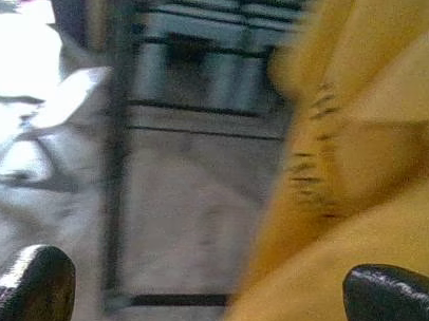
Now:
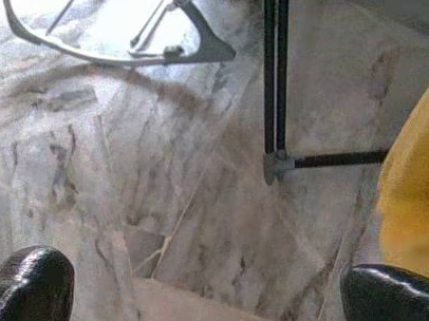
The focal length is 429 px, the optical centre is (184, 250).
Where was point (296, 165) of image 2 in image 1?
[132, 302]
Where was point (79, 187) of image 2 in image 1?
out of view
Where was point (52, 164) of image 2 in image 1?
out of view
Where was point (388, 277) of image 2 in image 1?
on the gripper
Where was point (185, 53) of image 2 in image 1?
[33, 179]
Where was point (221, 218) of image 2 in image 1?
out of view
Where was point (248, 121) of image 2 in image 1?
[89, 254]
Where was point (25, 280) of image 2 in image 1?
on the gripper
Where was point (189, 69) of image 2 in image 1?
[36, 194]
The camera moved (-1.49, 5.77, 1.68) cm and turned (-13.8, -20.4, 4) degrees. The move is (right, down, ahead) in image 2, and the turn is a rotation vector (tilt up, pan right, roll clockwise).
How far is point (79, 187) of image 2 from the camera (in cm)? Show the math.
In image 1: out of view, so can't triangulate
Depth by eye ≈ 91.2 cm
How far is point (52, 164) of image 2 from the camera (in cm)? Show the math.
In image 1: out of view, so can't triangulate
Depth by eye ≈ 95.3 cm
